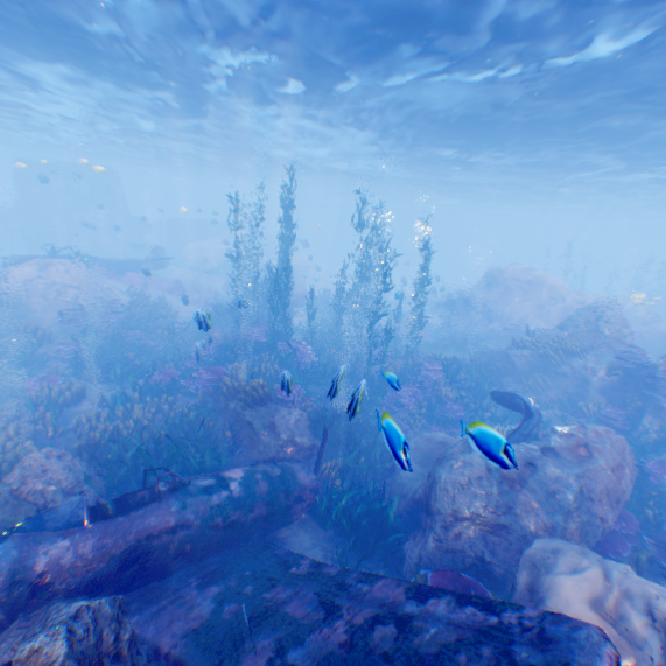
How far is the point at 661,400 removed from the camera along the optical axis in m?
12.3

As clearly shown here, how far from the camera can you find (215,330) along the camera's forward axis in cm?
1814

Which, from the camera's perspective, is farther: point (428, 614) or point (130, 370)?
point (130, 370)

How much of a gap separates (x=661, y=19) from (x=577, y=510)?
12858mm

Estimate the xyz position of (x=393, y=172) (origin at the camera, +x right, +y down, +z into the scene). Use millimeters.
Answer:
(5677, -15135, 34989)

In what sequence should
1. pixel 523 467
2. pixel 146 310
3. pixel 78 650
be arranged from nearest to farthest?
pixel 78 650, pixel 523 467, pixel 146 310

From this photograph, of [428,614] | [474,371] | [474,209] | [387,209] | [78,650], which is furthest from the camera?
[387,209]

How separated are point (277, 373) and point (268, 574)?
8.58m

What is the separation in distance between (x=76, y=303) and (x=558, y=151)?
93.0ft

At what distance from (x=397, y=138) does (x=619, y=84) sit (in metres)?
12.3

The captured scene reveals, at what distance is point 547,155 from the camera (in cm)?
2422

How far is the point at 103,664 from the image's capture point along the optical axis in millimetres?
3763

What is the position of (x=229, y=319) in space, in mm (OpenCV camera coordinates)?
(-6379, -858, 22854)

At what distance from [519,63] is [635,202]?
3502 centimetres

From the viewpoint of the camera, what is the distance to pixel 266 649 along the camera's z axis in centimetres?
461

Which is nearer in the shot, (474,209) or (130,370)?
(130,370)

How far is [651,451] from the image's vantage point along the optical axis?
11897 millimetres

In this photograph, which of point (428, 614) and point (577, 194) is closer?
point (428, 614)

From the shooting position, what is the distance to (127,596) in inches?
232

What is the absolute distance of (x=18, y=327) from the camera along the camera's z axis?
52.3ft

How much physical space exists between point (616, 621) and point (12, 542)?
8.10 metres

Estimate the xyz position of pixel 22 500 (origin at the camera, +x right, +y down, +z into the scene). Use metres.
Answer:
(-5.48, 2.97, 6.60)

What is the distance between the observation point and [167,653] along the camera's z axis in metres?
4.82
